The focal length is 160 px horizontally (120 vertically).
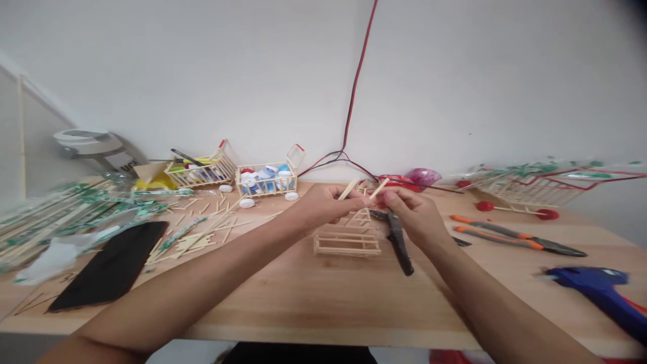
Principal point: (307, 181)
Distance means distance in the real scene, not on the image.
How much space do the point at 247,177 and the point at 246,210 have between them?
0.102m

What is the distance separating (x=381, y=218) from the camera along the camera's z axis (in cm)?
35.7

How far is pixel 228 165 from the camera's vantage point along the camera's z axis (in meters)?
0.407

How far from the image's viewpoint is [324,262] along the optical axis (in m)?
0.281

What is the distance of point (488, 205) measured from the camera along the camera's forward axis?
37.8 centimetres

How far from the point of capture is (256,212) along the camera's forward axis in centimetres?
37.4

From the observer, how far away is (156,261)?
268mm

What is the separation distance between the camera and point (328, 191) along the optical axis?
0.715 feet

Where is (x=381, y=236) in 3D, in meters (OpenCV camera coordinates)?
(0.150, 0.147, 0.324)

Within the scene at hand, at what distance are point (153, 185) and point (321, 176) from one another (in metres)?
0.427

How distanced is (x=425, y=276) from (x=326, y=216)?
0.235m

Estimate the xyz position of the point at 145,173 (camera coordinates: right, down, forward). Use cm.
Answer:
(-36.3, -2.6, 36.1)

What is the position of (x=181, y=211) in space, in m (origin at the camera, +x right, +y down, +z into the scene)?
(-0.292, 0.090, 0.373)

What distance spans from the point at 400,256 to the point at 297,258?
18.0 centimetres

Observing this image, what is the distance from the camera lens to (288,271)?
265 millimetres

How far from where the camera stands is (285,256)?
11.17 inches
